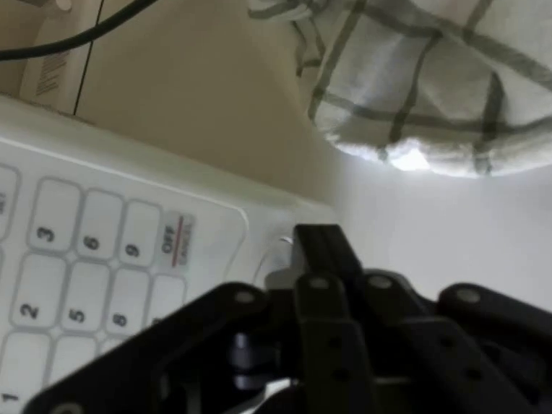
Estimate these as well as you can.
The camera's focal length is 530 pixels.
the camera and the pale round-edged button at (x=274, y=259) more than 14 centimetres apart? yes
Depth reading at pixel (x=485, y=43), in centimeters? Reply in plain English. Somewhere near 15.8 centimetres.
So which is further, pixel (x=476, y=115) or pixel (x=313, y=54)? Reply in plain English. Pixel (x=313, y=54) is more distant.
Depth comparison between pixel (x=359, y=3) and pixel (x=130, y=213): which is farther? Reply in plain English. Probably pixel (x=359, y=3).
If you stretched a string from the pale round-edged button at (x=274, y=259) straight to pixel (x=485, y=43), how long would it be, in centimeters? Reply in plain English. Roughly 9.0 centimetres.
